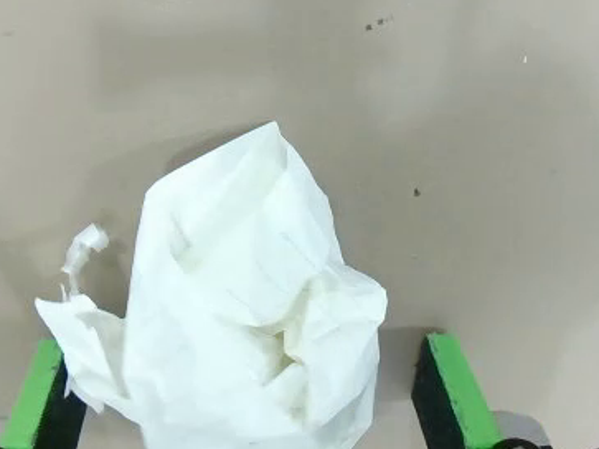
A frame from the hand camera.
[request] Which is nearer to us in this shot, pixel 150,304 or pixel 490,360?
[a] pixel 150,304
[b] pixel 490,360
[reply] [a]
[request] Which is nearer to us in this shot, pixel 175,388 or pixel 113,291?
[a] pixel 175,388
[b] pixel 113,291
[reply] [a]
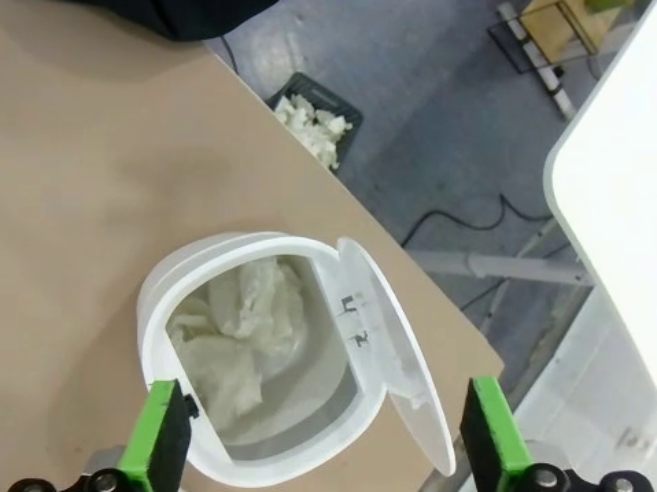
[request] Which is nearer to us in this shot, pixel 357,374 or pixel 521,352?
[a] pixel 357,374
[b] pixel 521,352
[reply] [a]
[request] Which is nearer to us in this shot, pixel 361,385 or pixel 126,173?
[a] pixel 126,173
[b] pixel 361,385
[reply] [b]
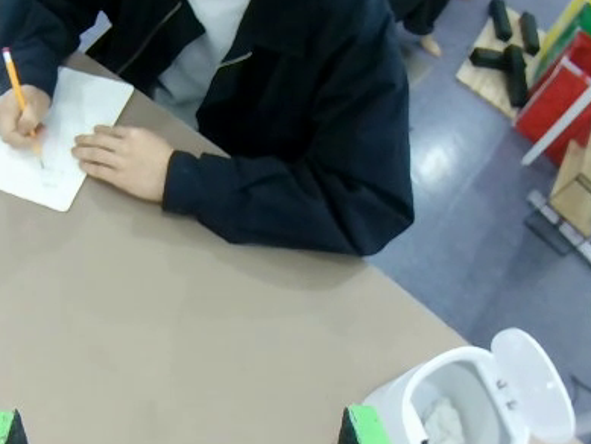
[request] Which is nearer to us in this shot, the white lidded bin @ 476,408 or pixel 56,128?
[a] pixel 56,128
[b] the white lidded bin @ 476,408
[reply] [b]
